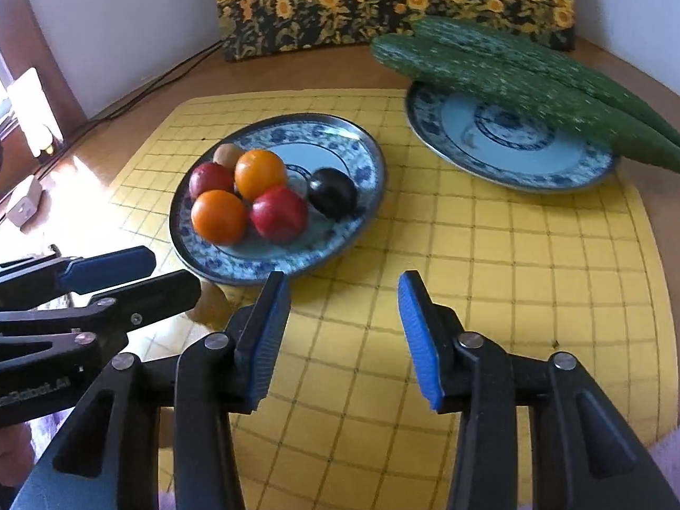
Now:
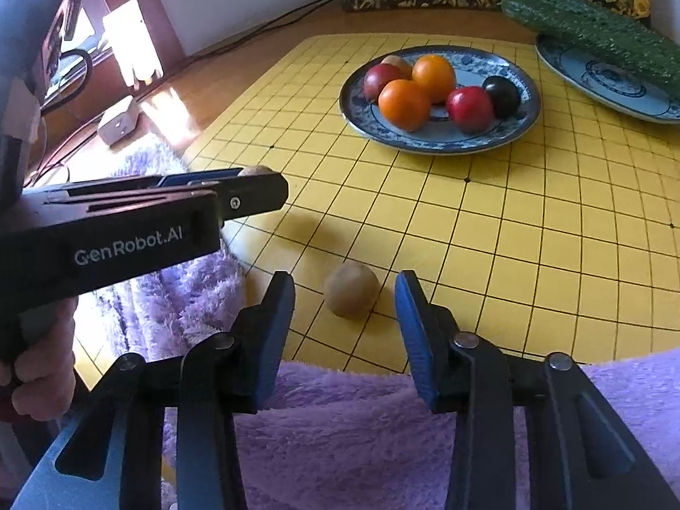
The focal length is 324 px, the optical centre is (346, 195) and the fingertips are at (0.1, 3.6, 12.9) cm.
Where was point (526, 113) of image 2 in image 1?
[365, 209]
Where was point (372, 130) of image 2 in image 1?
[196, 245]
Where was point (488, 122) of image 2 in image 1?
[302, 234]
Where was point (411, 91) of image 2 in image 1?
[219, 205]
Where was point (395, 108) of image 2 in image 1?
[204, 226]
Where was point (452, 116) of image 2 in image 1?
[264, 231]
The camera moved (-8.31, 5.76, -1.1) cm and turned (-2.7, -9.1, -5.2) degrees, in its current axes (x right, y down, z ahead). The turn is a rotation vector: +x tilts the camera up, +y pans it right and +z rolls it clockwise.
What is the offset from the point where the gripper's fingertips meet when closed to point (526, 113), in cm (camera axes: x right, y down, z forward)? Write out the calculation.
Match in image 1: (365, 209)
Lens distortion: too large to triangulate
Depth ≈ 19.0 cm
Right of the camera ≈ 12.2 cm
Down from the camera ≈ -5.6 cm
From the fingertips = (right, down, depth) − fingertips = (12.2, -5.6, 19.0) − (0.1, 3.6, 12.9) = (12.1, -9.2, 6.1) cm
Would closing now pinch that exact spot? no
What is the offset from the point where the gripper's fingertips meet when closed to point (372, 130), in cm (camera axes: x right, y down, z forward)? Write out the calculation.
Match in image 1: (196, 245)
Lens distortion: too large to triangulate
Depth ≈ 20.8 cm
Right of the camera = (x − centre x) × depth ÷ focal length = (372 − 346) × 20.8 ÷ 324 = 1.7 cm
Down from the camera = (y − centre y) × depth ÷ focal length = (130 − 195) × 20.8 ÷ 324 = -4.2 cm
From the fingertips = (right, down, depth) − fingertips = (1.7, -4.2, 20.8) − (0.1, 3.6, 12.9) = (1.6, -7.8, 7.9) cm
Would closing now pinch that exact spot? no
